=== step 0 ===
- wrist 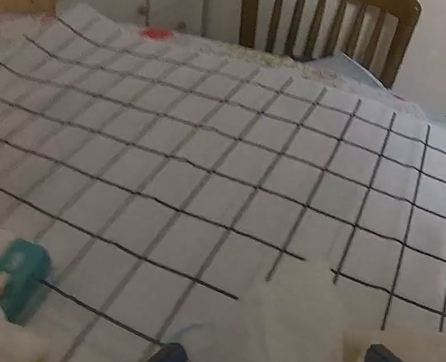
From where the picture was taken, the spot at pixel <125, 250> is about 27 centimetres away.
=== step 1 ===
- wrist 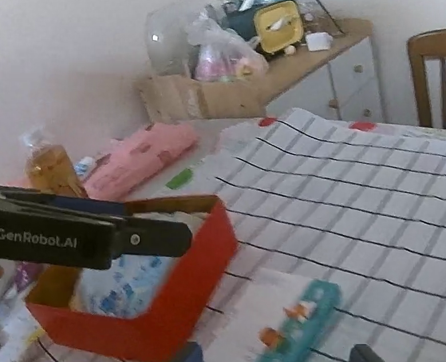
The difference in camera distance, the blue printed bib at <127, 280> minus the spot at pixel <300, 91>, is -53 centimetres.
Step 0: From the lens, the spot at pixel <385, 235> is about 29 centimetres away.
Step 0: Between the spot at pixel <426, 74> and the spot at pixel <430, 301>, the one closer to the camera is the spot at pixel <430, 301>.
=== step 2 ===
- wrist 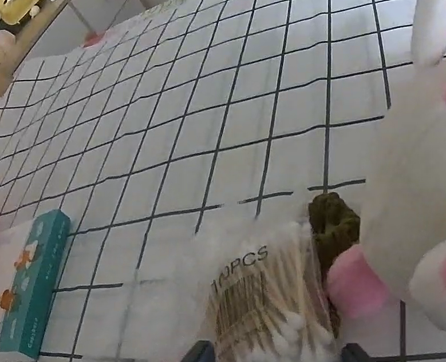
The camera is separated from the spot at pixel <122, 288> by 25 centimetres.
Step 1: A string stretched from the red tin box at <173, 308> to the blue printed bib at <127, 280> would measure 6 centimetres.
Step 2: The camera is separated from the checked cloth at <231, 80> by 34 centimetres.
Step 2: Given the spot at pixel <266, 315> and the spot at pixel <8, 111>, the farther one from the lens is the spot at pixel <8, 111>.
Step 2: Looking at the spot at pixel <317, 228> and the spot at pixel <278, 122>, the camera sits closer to the spot at pixel <317, 228>.
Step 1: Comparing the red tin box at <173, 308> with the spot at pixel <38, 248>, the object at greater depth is the red tin box at <173, 308>.
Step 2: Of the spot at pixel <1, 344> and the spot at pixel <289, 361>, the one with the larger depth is the spot at pixel <1, 344>.
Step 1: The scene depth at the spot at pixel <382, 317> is 33 centimetres.
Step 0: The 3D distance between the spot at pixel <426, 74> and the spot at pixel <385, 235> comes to 92 centimetres.
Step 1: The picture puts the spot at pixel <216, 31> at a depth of 89 centimetres.
